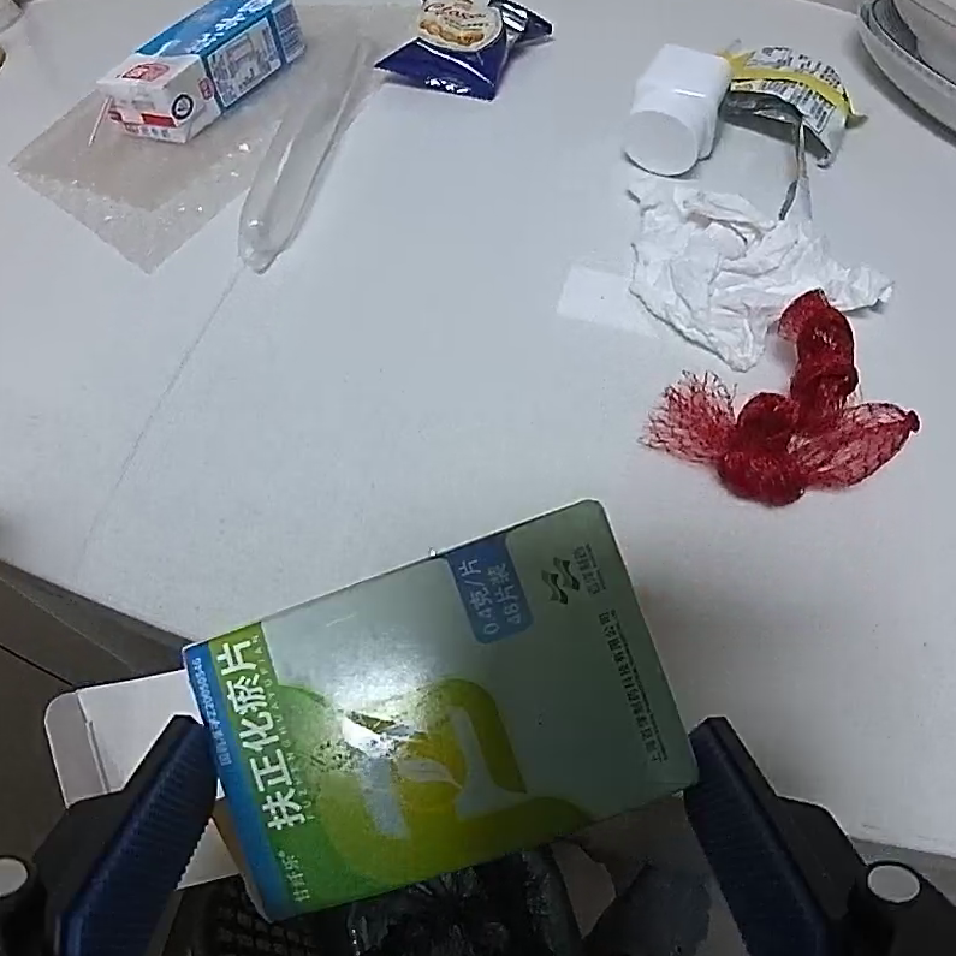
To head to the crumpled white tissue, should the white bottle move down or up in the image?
down
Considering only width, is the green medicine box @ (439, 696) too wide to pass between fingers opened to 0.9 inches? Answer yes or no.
yes
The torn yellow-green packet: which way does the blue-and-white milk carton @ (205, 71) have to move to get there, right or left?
right
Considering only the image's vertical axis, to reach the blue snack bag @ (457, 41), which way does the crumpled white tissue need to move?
up
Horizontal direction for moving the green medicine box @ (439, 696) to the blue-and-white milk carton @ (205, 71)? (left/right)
left
